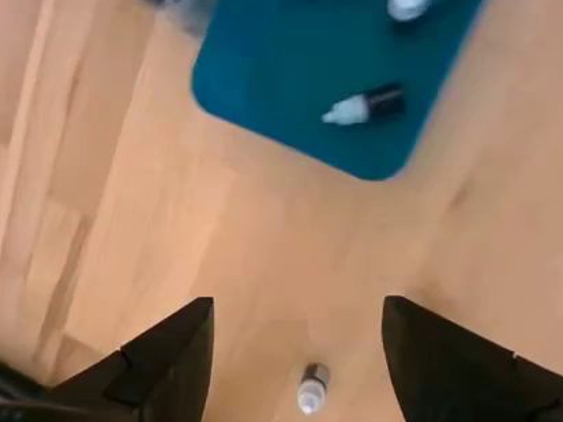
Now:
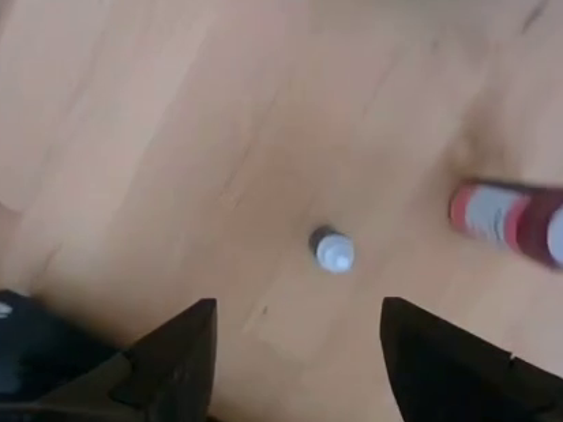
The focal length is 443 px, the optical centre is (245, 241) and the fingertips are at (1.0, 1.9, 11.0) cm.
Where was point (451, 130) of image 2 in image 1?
[405, 286]
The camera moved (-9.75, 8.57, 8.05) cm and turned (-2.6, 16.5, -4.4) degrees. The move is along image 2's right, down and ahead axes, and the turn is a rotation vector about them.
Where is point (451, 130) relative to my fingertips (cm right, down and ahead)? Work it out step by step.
Match in image 1: (405, 286)
Lens distortion: small
Without the rotation = (405, 286) rotated by (2.6, -16.5, 4.4) degrees = (268, 270)
Disparity in x = 268 − 451 = -183 px
Pixels from centre = 268 − 245 = 23 px
Depth = (focal length × move right − pixels from centre × move ahead) / disparity = (443 × (-9.75) − 23 × 8.05) / (-183) = (-4319.25 − 185.15) / (-183) = -4504.4 / (-183) = 24.6 cm
Right of the camera ≈ 11.6 cm
Down from the camera ≈ -6.2 cm
From the fingertips = (right, down, depth) − fingertips = (11.6, -6.2, 24.6) − (1.0, 1.9, 11.0) = (10.6, -8.1, 13.6) cm
Would the fingertips close on that exact spot? no
